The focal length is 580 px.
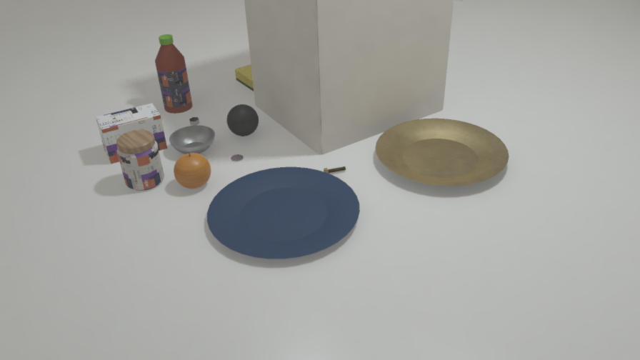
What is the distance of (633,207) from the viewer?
38.70 inches

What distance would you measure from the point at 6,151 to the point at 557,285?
3.549 ft

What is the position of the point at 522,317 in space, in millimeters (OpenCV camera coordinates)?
(276, 187, 789)

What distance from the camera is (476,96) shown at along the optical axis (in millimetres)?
1352

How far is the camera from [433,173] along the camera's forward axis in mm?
1080

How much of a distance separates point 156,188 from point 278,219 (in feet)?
0.847

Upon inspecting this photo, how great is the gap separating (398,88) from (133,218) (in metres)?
0.578

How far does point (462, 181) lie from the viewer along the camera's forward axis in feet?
3.396

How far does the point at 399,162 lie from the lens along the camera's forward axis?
1110 mm

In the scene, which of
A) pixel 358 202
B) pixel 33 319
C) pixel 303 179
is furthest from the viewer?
pixel 303 179

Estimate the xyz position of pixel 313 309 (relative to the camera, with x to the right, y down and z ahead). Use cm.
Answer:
(-1.0, 18.2, 81.3)

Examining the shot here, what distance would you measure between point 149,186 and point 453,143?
59.9 centimetres

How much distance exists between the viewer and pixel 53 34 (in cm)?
179.9

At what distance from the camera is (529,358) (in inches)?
28.83

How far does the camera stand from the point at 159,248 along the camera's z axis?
93.3 centimetres

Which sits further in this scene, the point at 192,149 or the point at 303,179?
the point at 192,149

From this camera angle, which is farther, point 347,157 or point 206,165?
point 347,157

